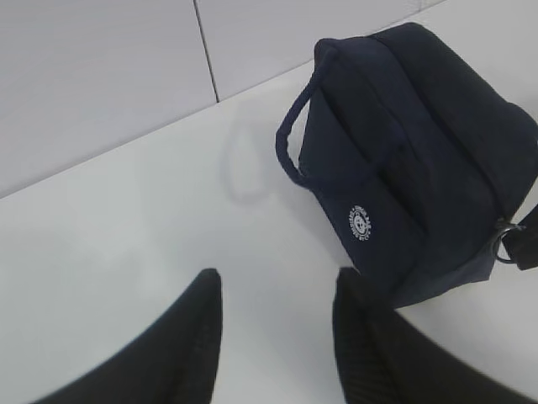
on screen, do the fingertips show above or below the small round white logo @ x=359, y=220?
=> below
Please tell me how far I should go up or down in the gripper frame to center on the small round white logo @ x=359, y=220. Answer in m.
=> 0.089 down
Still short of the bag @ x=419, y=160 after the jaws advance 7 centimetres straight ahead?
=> yep
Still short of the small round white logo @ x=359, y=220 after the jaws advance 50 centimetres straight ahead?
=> nope
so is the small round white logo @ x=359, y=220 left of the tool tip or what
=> nope
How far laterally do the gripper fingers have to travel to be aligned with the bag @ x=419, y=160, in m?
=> 0.100 right
